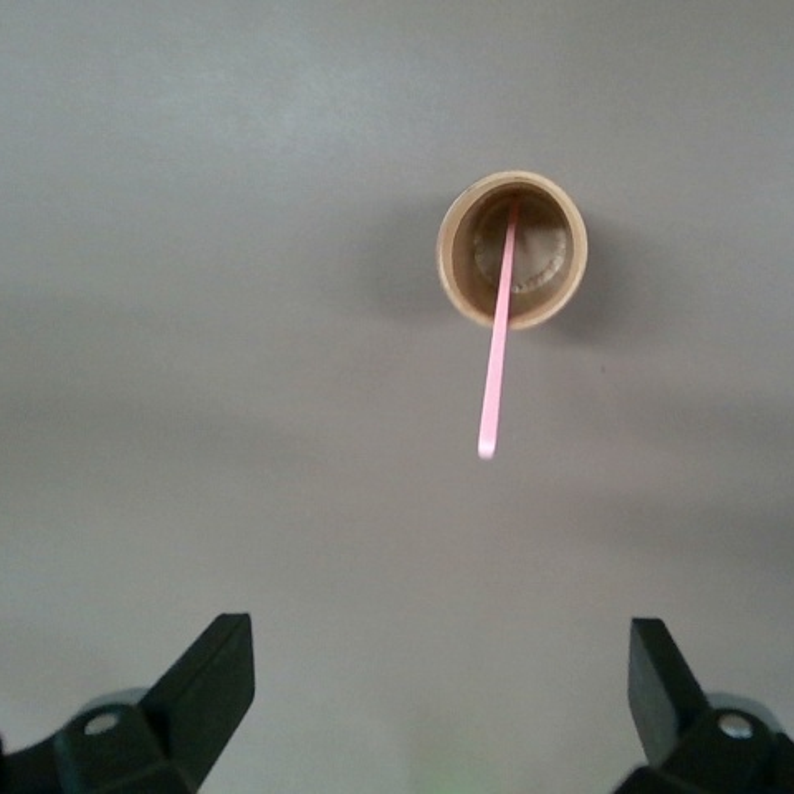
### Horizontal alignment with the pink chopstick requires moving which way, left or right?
Right

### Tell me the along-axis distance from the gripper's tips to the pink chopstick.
Approximately 0.209 meters

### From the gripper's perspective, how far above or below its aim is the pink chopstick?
Up: 0.110 meters

